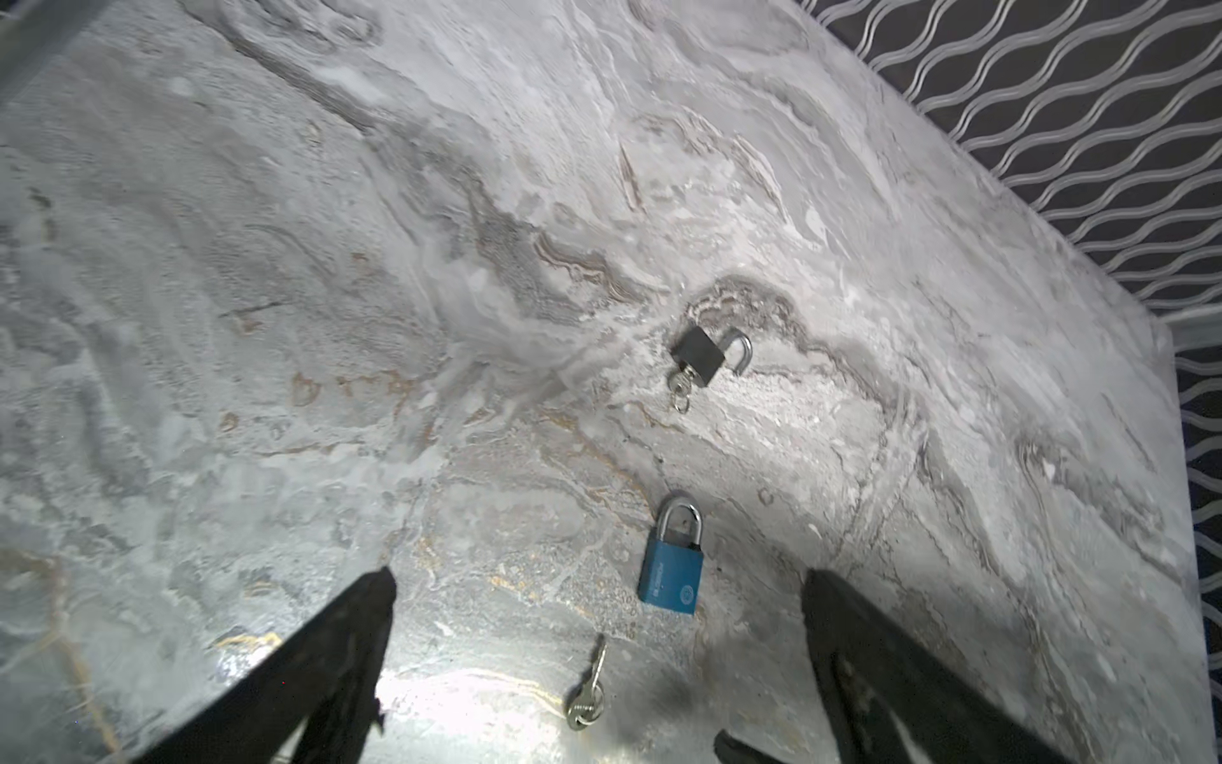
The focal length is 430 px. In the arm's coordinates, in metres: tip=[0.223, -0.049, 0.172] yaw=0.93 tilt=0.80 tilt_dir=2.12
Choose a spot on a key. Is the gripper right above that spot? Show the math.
Key: at (583, 714)
Going straight down, the gripper lands at: (492, 528)
Offset right in the image: about 0.056 m
Offset up in the image: about -0.094 m
Image right, in the arm's axes = (cos(yaw), sin(yaw)) = (cos(0.93), sin(0.93)) = (0.598, 0.802)
Image up, in the arm's axes = (-sin(yaw), cos(yaw)) = (-0.802, 0.598)
Move = offset right * image right + offset up * image up = 0.056 * (0.598, 0.802) + (-0.094) * (-0.802, 0.598) = (0.109, -0.011) m
New position = tip + move = (0.223, -0.049) + (0.109, -0.011) = (0.332, -0.060) m
Distance to move = sqrt(0.109^2 + (-0.011)^2) = 0.110 m
Lined up (within 0.02 m)? 0.110 >= 0.02, so no
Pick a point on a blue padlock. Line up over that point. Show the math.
Blue padlock: at (668, 590)
Going straight down, the gripper lands at: (492, 528)
Offset right in the image: about 0.105 m
Offset up in the image: about -0.035 m
Image right, in the arm's axes = (cos(yaw), sin(yaw)) = (cos(0.93), sin(0.93)) = (0.598, 0.802)
Image up, in the arm's axes = (-sin(yaw), cos(yaw)) = (-0.802, 0.598)
Move = offset right * image right + offset up * image up = 0.105 * (0.598, 0.802) + (-0.035) * (-0.802, 0.598) = (0.091, 0.063) m
New position = tip + move = (0.223, -0.049) + (0.091, 0.063) = (0.314, 0.014) m
Distance to move = sqrt(0.091^2 + 0.063^2) = 0.111 m
Lined up to begin with (within 0.02 m)? 0.111 >= 0.02, so no
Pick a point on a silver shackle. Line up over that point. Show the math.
Silver shackle: at (685, 502)
Going straight down, the gripper lands at: (492, 528)
Offset right in the image: about 0.121 m
Offset up in the image: about 0.012 m
Image right, in the arm's axes = (cos(yaw), sin(yaw)) = (cos(0.93), sin(0.93)) = (0.598, 0.802)
Image up, in the arm's axes = (-sin(yaw), cos(yaw)) = (-0.802, 0.598)
Move = offset right * image right + offset up * image up = 0.121 * (0.598, 0.802) + 0.012 * (-0.802, 0.598) = (0.063, 0.104) m
New position = tip + move = (0.223, -0.049) + (0.063, 0.104) = (0.286, 0.055) m
Distance to move = sqrt(0.063^2 + 0.104^2) = 0.122 m
Lined up to begin with (within 0.02 m)? 0.122 >= 0.02, so no
